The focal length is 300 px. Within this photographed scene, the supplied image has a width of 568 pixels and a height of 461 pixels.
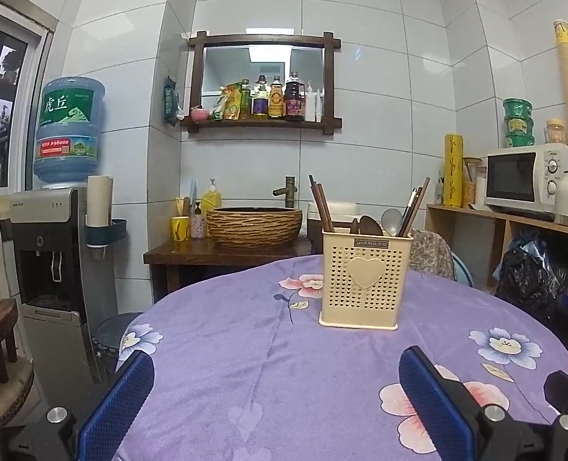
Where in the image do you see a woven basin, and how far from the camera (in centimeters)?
(254, 227), 104.3 centimeters

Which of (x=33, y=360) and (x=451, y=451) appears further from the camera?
(x=33, y=360)

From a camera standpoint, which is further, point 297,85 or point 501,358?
point 297,85

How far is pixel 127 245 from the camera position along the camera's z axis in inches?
41.70

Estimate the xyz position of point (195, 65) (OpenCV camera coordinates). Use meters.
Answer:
(-0.438, -0.858, 1.342)

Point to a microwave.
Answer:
(533,175)

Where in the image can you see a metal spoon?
(393, 220)

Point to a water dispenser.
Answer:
(49, 249)

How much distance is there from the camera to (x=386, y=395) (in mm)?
285

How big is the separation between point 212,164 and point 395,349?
1.26 metres

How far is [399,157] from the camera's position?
1458mm

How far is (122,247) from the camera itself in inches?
41.69

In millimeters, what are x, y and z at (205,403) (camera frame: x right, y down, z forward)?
(-80, 176, 266)

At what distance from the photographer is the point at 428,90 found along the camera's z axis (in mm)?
1415

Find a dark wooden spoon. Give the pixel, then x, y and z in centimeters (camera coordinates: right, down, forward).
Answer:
(367, 225), at (13.6, -0.9, 48.1)

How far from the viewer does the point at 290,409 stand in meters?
0.27

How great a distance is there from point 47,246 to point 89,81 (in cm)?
59.1

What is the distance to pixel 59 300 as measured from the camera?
0.81 m

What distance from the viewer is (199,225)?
1312 millimetres

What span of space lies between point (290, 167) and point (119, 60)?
941 millimetres

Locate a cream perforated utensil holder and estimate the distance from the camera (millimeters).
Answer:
(364, 280), 449 millimeters

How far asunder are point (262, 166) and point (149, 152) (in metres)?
0.57

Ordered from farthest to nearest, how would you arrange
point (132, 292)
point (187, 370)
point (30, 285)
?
point (132, 292) → point (30, 285) → point (187, 370)
